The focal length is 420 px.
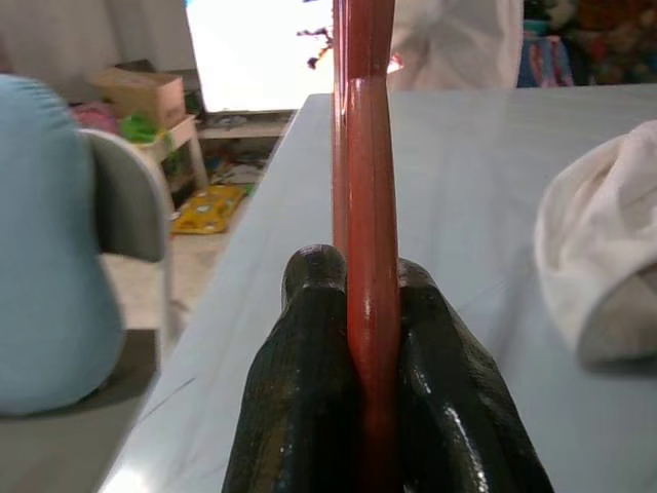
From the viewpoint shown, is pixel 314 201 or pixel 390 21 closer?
pixel 390 21

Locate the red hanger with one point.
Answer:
[365,206]

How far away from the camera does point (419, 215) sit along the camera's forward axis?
14.53 inches

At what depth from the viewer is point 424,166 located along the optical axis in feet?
1.516

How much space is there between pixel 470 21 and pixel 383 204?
3.546ft

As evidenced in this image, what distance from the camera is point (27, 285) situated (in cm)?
57.2

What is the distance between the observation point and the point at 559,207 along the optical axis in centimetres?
26.2

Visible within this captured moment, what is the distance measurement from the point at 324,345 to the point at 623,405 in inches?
8.37

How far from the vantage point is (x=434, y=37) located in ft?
3.275

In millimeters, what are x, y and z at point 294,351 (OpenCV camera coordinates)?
(-5, 15, 60)

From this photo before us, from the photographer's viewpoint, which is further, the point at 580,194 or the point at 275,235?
the point at 275,235

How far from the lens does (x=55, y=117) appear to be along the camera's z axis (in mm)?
580

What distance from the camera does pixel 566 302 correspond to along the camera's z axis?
0.233m

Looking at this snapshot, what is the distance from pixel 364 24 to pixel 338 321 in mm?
56

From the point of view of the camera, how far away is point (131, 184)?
24.69 inches

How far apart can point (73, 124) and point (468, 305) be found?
0.604 meters

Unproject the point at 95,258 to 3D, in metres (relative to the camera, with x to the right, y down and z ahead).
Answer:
(-0.343, 0.019, 0.610)

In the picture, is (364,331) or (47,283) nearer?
(364,331)
